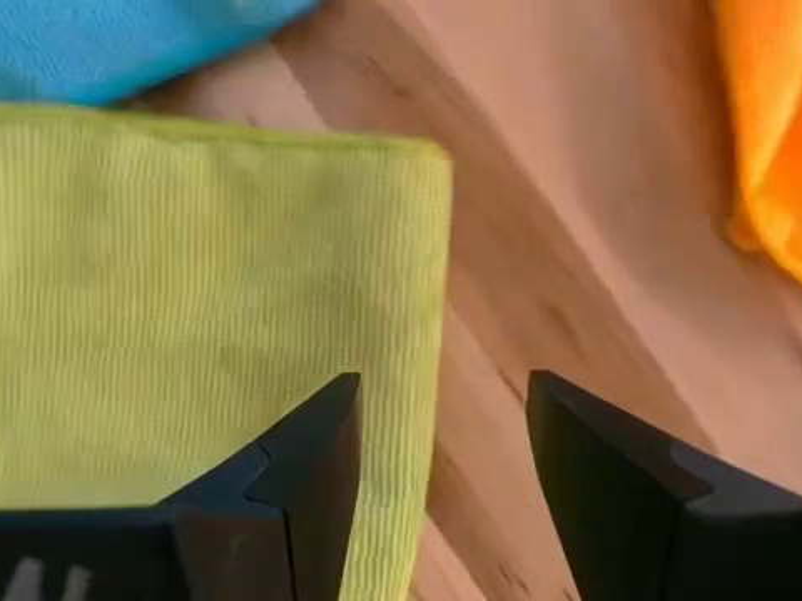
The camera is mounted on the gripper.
Query: The lime green towel seen at x=149, y=267 would end up on which side, left or right, if the picture were turned through 180°?
Result: right
Query: After spinning the image a full circle, would the lime green towel seen at x=149, y=267 lie left or right of centre?
Result: left
